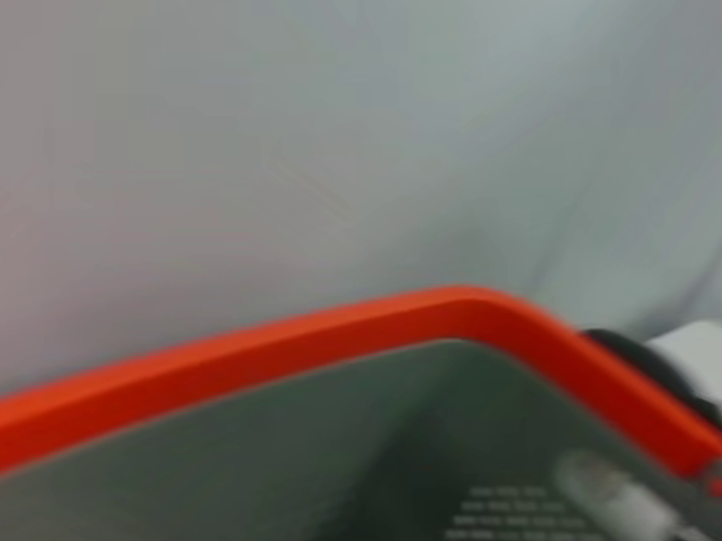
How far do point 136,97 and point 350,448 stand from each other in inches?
7.47

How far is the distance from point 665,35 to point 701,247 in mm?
328

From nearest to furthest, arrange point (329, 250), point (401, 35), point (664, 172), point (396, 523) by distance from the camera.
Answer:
point (401, 35) < point (329, 250) < point (396, 523) < point (664, 172)

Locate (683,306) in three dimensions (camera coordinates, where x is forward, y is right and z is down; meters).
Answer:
(0.879, 0.281, 0.031)

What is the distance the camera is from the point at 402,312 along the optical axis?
0.389m

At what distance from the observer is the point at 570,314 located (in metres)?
0.681

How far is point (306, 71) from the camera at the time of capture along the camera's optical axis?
34.7cm

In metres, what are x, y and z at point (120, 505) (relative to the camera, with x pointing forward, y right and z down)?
(0.344, -0.082, 0.081)

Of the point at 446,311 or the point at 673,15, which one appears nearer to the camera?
the point at 446,311

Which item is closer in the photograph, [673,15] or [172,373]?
[172,373]

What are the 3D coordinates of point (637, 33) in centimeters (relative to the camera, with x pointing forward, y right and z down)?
(49.9, 13.8, -11.9)

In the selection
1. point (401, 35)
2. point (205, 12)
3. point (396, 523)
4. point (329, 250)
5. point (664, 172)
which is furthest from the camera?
point (664, 172)

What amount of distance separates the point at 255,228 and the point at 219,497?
10.4 centimetres

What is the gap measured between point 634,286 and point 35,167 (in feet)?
1.765

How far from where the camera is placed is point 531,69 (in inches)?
17.62

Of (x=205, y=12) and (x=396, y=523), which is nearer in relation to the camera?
(x=205, y=12)

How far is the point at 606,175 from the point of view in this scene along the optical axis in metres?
0.580

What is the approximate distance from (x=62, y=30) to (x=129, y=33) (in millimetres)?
22

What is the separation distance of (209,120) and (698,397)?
0.339 metres

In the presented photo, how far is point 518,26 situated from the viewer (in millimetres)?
420

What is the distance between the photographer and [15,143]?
0.285 metres

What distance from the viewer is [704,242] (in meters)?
0.808

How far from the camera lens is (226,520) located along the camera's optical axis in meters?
0.399
